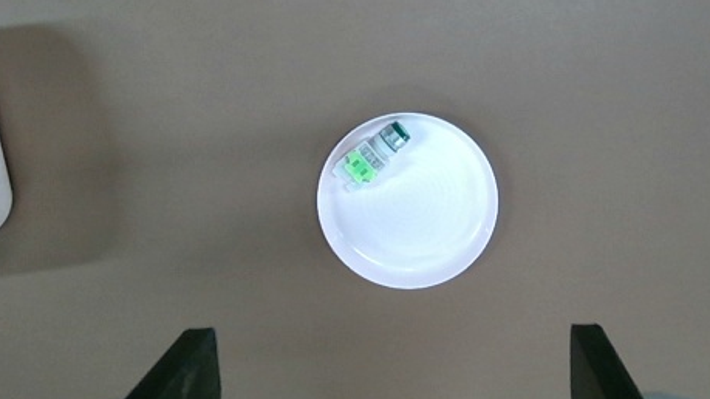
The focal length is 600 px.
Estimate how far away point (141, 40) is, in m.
0.61
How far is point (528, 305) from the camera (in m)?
0.64
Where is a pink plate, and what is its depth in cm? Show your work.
Location: (426, 228)
Edges: (316, 201), (498, 201)
Size in pixels = 498 - 316 = 182 px
Physical size ≈ 18.7 cm
Depth = focal length * physical size / size in pixels = 600 * 18.7 / 182 = 61.6 cm
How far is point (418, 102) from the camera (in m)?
0.62
